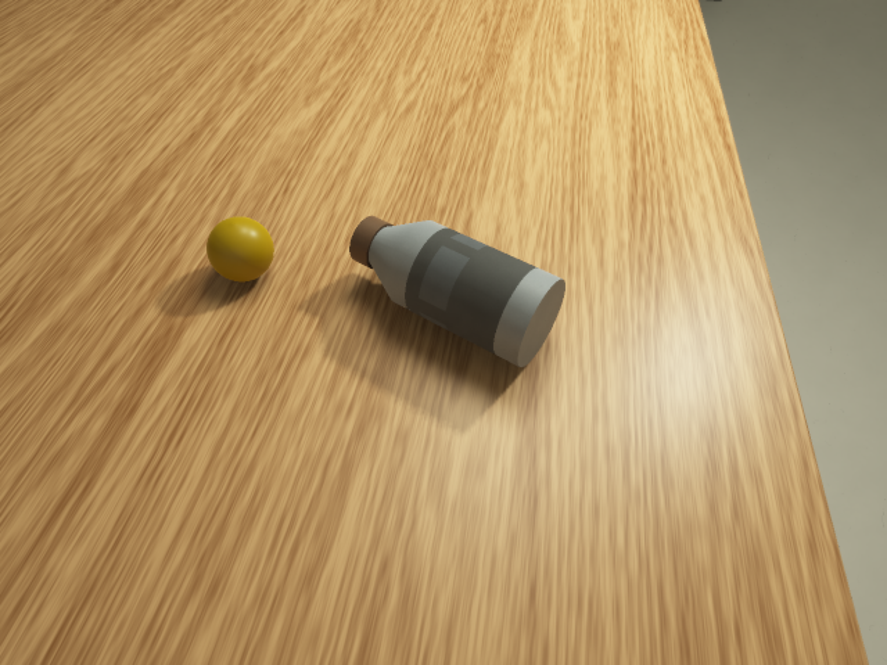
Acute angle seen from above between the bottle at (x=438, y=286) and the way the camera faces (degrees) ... 58
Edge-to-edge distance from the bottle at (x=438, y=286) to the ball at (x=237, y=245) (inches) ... 1.9
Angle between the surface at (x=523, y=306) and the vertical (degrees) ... 55
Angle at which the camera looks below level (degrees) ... 48
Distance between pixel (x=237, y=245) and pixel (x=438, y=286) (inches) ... 4.9
